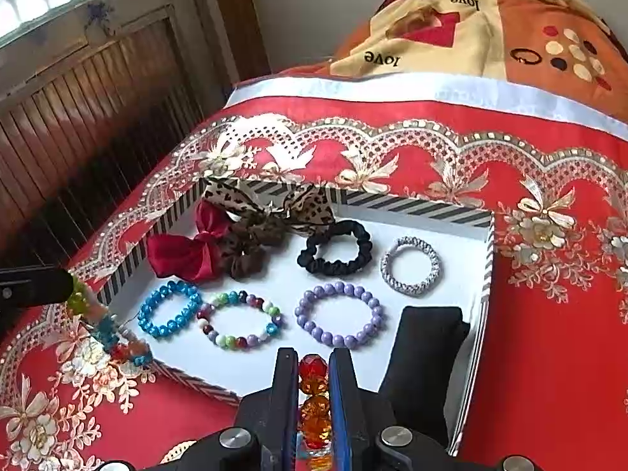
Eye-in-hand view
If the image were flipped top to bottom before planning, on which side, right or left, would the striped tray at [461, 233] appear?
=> right
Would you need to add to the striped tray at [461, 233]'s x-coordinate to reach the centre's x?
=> no
